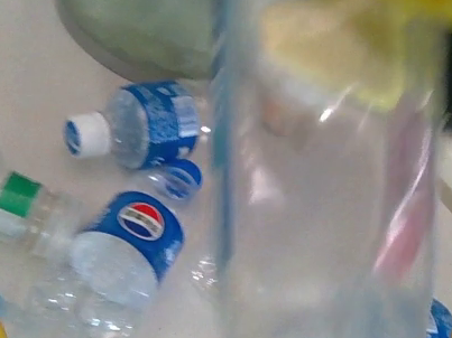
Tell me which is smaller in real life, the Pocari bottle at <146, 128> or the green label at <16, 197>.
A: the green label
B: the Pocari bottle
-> A
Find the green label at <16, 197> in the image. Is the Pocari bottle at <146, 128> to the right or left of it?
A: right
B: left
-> A
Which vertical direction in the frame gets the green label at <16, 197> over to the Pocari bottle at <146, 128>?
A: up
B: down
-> A
